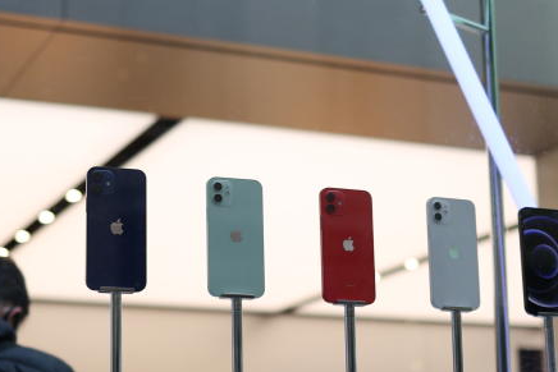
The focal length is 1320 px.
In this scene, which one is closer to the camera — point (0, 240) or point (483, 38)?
point (0, 240)

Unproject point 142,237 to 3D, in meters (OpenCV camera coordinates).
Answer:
(-0.18, 0.07, 1.70)

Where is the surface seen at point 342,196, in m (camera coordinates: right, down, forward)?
(0.09, 0.02, 1.94)

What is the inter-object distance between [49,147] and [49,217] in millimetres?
117

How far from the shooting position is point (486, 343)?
7.31ft

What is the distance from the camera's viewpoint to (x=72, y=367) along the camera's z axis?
6.37ft

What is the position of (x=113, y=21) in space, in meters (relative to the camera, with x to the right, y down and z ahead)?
(-0.26, -0.26, 2.11)

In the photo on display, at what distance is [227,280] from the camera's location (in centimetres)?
185

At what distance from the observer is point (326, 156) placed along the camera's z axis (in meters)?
2.18

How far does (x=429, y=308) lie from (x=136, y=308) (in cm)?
53

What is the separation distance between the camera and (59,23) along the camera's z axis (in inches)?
81.5

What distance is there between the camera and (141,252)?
170 centimetres

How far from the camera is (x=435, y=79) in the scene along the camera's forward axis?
7.57 ft

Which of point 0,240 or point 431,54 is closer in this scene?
point 0,240

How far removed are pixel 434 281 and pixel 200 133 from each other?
1.44ft

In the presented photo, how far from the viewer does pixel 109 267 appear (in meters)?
1.68

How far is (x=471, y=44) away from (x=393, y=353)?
0.56 metres

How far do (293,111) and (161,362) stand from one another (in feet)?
1.58

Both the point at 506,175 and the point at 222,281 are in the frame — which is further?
the point at 506,175

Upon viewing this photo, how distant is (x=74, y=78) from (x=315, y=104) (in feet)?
1.33

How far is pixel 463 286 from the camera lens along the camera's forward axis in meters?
2.07
